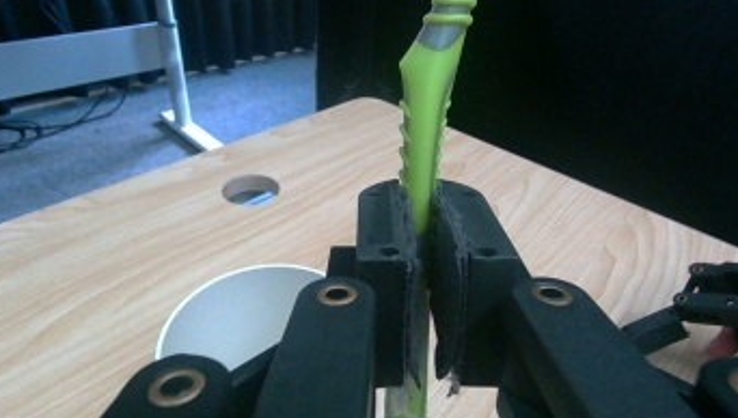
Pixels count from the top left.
1. What's the camera depth reading for pixel [29, 332]? Report lengths in centimetres. Return JSON.
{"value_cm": 27.5}
2. the green toothbrush located at [430, 87] or pixel [503, 98] nearer to camera
Return JSON.
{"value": "green toothbrush located at [430, 87]"}
3. i need the depth for pixel [348, 201]
Report lengths in centimetres. Return JSON.
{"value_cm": 41.1}
4. What is the distance between the camera and pixel [592, 132]? Report lengths in centimetres. Return JSON.
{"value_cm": 109.4}
